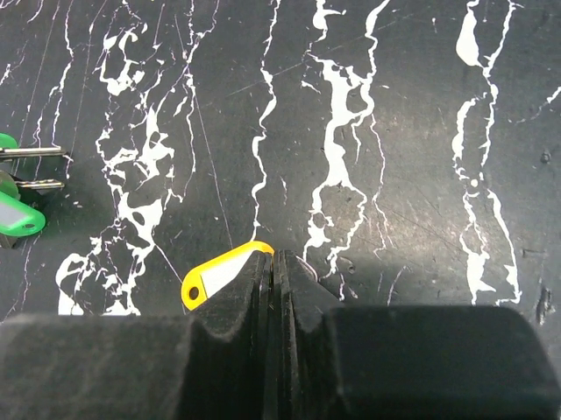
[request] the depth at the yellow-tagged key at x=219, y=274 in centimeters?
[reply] about 15.8 cm
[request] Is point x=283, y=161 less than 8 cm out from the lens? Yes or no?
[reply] no
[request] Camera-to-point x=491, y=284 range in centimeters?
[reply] about 13.3 cm
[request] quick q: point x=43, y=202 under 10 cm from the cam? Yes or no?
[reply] no
